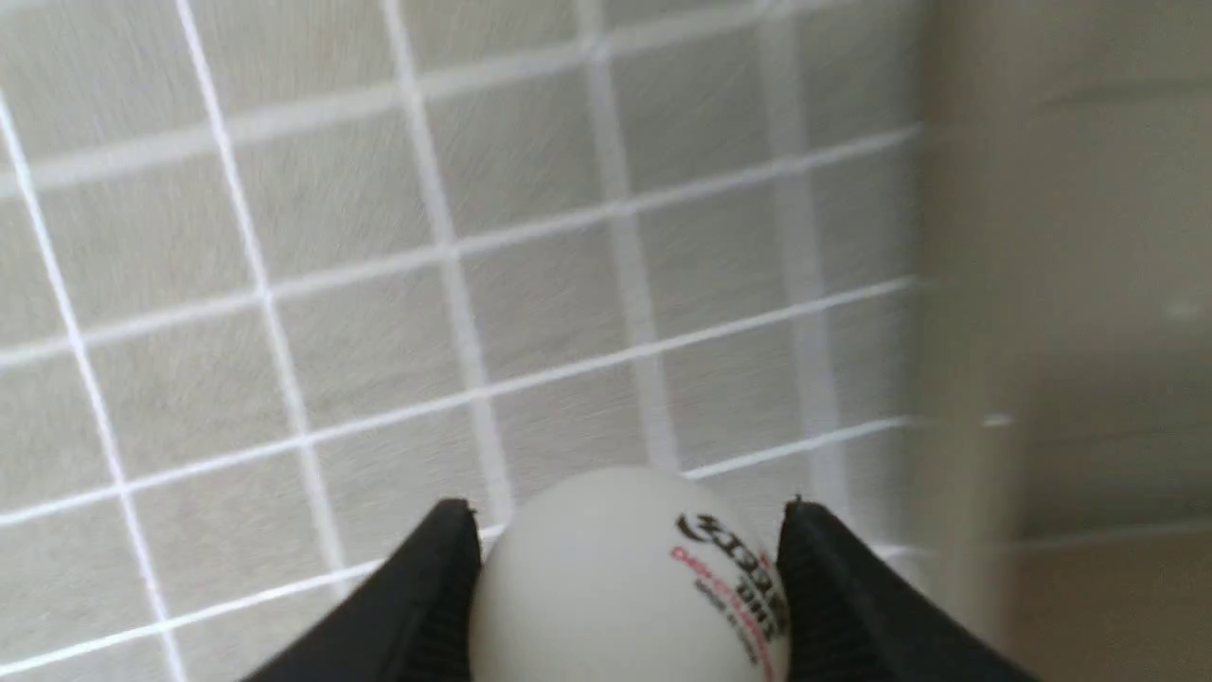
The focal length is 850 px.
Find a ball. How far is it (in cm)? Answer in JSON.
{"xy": [629, 585], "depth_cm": 9.6}
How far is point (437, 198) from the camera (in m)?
0.244
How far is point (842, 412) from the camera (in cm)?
27.0
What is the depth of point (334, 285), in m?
0.243
